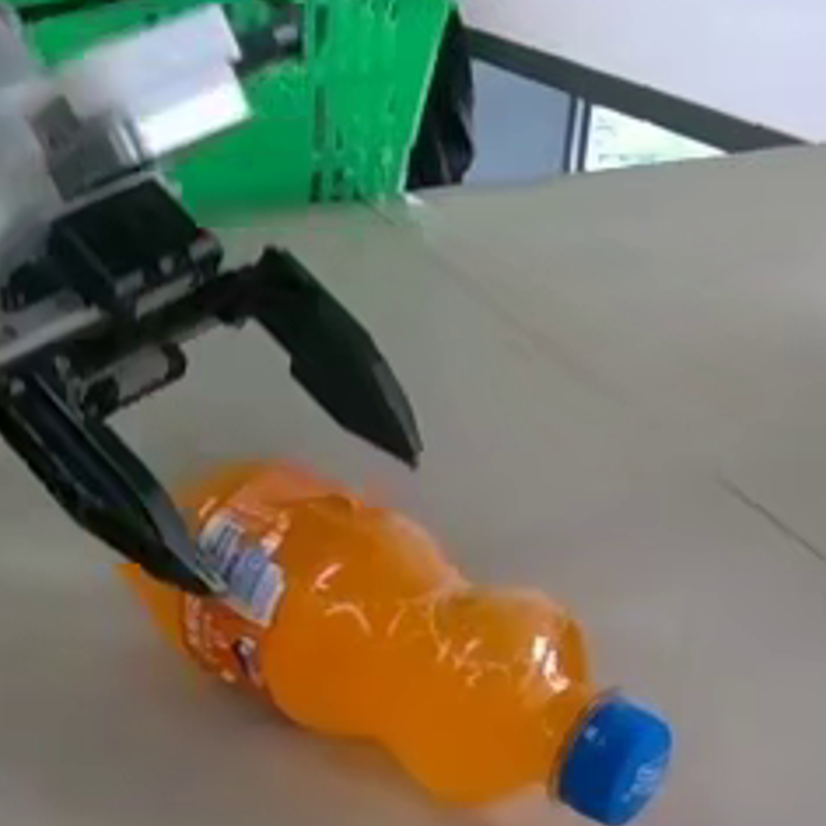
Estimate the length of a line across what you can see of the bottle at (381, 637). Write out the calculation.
Real size: about 12.5 cm
Opposite edges: (197, 534), (652, 789)
Size in pixels = sqrt((652 - 197)^2 + (789 - 534)^2) = 522 px
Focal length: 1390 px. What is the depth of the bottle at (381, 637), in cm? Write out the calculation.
Distance from the camera = focal length * real size / size in pixels = 1390 * 12.5 / 522 = 33.3 cm
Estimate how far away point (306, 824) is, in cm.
33.3
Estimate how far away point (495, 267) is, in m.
0.635
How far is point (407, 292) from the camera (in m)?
0.610
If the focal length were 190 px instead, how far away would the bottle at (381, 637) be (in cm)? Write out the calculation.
Distance from the camera = focal length * real size / size in pixels = 190 * 12.5 / 522 = 4.5 cm
